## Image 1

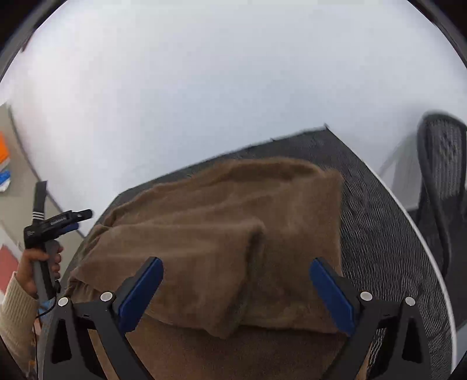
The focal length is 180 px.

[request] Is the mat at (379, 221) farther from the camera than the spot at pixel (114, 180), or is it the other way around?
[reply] My answer is the spot at pixel (114, 180).
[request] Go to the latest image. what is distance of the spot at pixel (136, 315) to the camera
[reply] The depth is 6 cm.
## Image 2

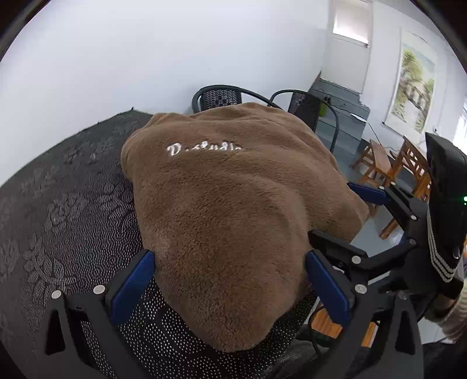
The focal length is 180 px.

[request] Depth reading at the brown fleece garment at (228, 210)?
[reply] Around 11 cm.
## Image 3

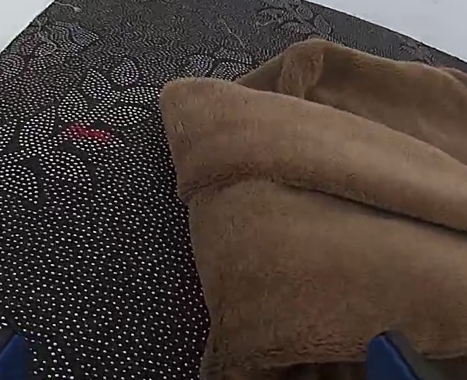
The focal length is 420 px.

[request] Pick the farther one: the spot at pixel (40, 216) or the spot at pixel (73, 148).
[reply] The farther one is the spot at pixel (73, 148).
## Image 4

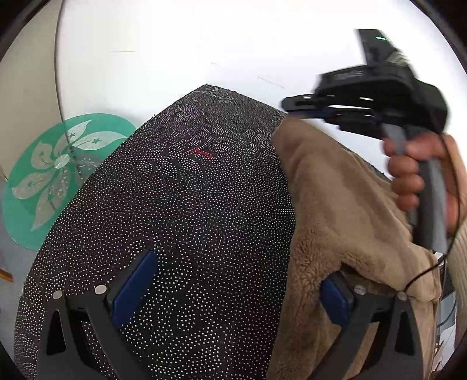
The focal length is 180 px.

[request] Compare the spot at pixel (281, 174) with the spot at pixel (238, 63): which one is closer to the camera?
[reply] The spot at pixel (281, 174) is closer.
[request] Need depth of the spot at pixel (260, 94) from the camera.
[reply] That's 40 cm.
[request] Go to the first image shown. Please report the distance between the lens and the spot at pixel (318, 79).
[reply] That's 31 cm.
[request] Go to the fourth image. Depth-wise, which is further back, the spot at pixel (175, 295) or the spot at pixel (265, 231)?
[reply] Looks like the spot at pixel (265, 231).
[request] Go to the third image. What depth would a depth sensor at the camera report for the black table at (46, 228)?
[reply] 17 cm from the camera.
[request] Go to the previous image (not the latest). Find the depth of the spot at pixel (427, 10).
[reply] The depth is 41 cm.
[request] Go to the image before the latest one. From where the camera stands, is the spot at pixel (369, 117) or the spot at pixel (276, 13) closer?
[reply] Pretty sure it's the spot at pixel (369, 117).
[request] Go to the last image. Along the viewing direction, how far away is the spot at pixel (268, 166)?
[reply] Close to 23 cm.
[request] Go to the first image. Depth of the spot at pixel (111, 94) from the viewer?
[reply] It's about 36 cm away.
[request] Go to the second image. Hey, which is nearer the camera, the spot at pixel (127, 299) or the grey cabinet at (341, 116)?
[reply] Pretty sure it's the spot at pixel (127, 299).
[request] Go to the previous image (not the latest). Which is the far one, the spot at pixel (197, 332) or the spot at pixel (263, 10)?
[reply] The spot at pixel (263, 10) is farther.
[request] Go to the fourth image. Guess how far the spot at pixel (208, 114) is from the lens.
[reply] I'd estimate 27 cm.
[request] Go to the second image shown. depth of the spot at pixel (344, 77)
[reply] Maybe 201 cm.
